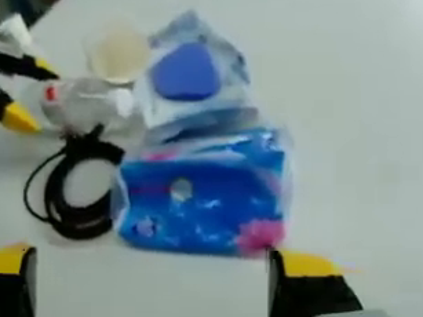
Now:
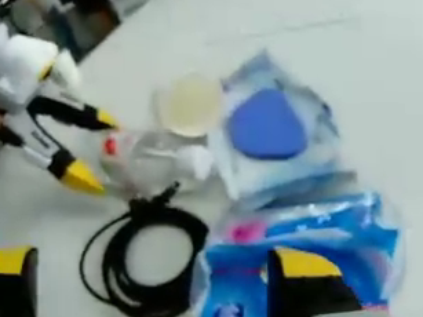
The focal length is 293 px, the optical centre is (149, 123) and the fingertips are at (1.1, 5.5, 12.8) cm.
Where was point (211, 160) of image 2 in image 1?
[133, 101]
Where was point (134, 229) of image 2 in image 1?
[70, 164]
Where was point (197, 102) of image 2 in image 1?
[128, 54]
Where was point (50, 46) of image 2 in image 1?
out of view
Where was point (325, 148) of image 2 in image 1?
[234, 90]
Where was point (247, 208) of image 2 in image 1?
[159, 139]
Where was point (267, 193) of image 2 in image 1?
[177, 125]
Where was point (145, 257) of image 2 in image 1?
[78, 184]
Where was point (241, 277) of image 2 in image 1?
[154, 195]
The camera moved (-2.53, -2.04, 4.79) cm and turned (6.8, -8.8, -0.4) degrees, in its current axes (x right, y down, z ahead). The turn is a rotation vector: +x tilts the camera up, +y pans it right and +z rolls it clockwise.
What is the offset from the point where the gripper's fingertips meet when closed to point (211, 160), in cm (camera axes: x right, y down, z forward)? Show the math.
Match in image 1: (133, 101)
Lens distortion: small
Corrected for the turn = (133, 101) rotated by (-6.8, 8.8, 0.4) degrees = (178, 136)
Shift in x = 178 - 211 = -33 px
Pixels from centre = 178 - 149 = 29 px
Depth = (focal length × move right - pixels from centre × move ahead) / shift = (293 × (-2.53) - 29 × 4.79) / (-33) = (-741.29 - 138.91) / (-33) = -880.2 / (-33) = 26.7 cm
Right of the camera ≈ 5.8 cm
Down from the camera ≈ 3.4 cm
From the fingertips = (right, down, depth) - fingertips = (5.8, 3.4, 26.7) - (1.1, 5.5, 12.8) = (4.7, -2.1, 13.9) cm
Between the fingers? no
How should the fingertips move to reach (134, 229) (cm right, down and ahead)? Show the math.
Match in image 1: (70, 164)
Lens distortion: too large to triangulate
Estimated depth ≈ 26.3 cm
Right of the camera ≈ -1.4 cm
Down from the camera ≈ 9.9 cm
From the fingertips = (right, down, depth) - fingertips = (-1.4, 9.9, 26.3) - (1.1, 5.5, 12.8) = (-2.5, 4.4, 13.5) cm
Between the fingers? no
